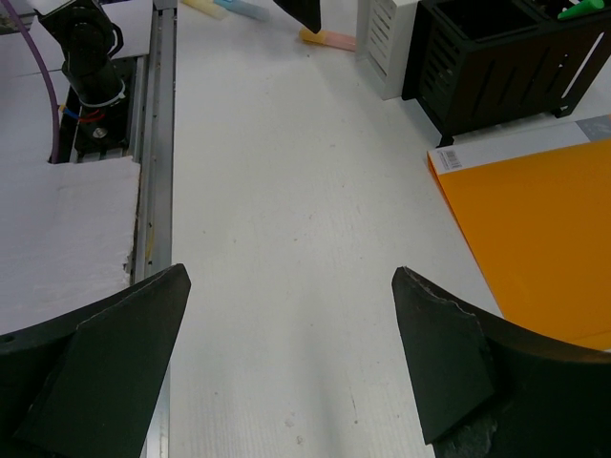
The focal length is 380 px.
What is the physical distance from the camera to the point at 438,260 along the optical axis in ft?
1.242

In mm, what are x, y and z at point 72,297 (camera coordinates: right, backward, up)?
(-238, -378, -64)

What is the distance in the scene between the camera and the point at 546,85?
1.374 ft

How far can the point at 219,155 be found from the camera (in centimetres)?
47.7

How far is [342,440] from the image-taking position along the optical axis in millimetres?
298

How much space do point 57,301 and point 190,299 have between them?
5.43 inches

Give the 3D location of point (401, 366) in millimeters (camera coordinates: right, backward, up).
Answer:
(84, -326, -116)

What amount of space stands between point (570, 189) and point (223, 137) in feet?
1.364

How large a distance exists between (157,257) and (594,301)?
436 mm

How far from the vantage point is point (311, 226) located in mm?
410

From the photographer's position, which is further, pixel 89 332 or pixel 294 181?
pixel 294 181

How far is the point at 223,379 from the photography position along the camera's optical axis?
329mm

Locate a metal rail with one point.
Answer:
[158, 143]

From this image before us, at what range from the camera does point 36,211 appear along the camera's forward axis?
17.51 inches

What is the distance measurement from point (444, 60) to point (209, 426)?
0.430 metres

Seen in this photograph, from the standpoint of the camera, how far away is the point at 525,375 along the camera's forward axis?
0.062 meters

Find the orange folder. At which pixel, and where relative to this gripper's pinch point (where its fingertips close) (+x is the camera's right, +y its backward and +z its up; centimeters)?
[544,219], offset (25.8, -24.1, 3.2)

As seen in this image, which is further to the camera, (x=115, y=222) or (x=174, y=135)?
(x=174, y=135)

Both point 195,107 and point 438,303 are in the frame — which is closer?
point 438,303
